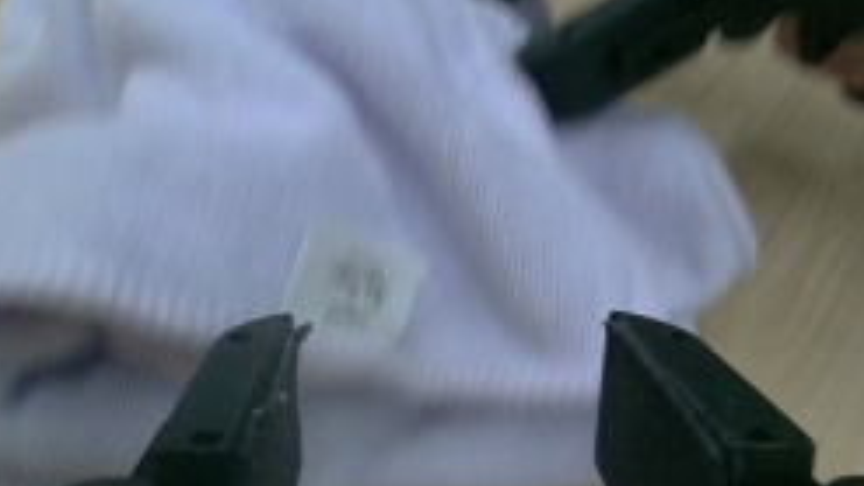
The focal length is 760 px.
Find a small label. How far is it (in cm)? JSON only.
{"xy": [355, 281], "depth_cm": 15.4}
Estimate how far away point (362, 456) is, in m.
0.17
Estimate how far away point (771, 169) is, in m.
0.28
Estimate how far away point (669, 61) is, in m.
0.17
